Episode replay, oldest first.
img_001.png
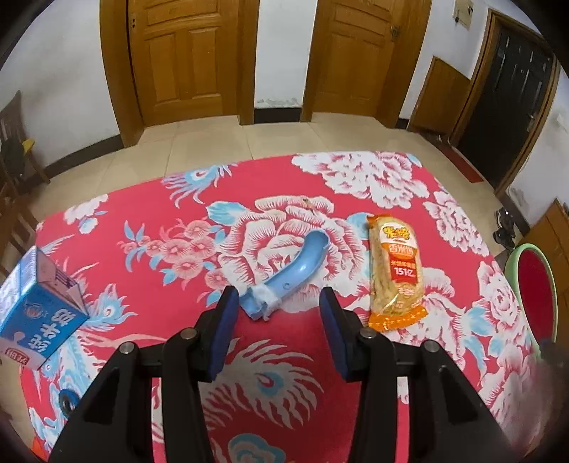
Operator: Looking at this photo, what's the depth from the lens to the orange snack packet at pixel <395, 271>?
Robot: 14.0 cm
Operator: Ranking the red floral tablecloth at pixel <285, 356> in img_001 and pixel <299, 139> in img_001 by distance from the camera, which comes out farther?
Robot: pixel <299, 139> in img_001
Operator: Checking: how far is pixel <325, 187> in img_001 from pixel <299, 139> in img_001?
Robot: 126.4 cm
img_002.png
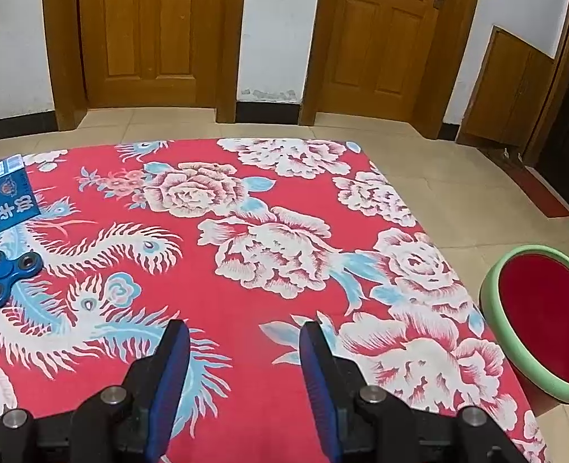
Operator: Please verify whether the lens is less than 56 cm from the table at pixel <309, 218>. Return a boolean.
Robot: true
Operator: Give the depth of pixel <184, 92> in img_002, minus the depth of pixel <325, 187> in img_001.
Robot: 158.1 cm
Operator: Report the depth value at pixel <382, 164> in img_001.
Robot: 26.2 cm
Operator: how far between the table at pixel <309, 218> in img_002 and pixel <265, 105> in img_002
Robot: 154.4 cm
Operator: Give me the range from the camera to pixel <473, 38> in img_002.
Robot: 165.6 cm
